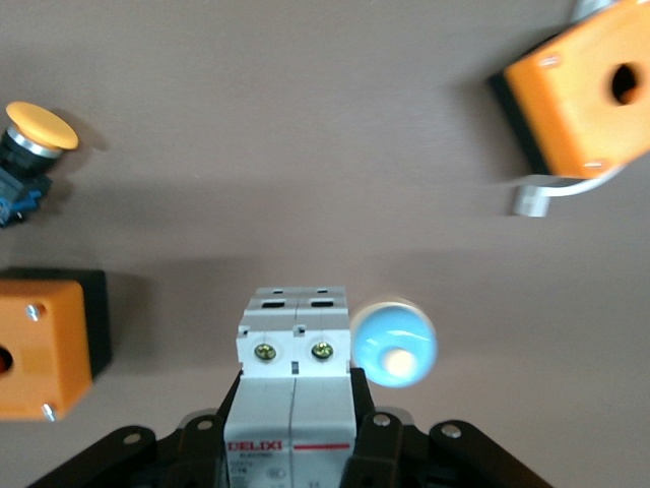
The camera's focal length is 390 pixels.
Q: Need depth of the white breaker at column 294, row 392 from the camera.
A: around 4.9 in
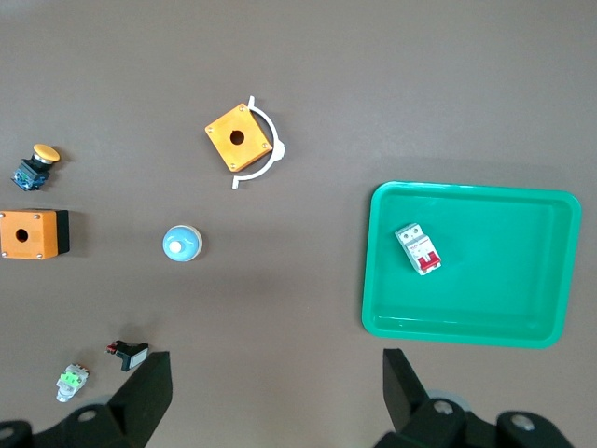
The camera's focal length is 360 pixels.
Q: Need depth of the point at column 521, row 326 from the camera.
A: around 24.0 in
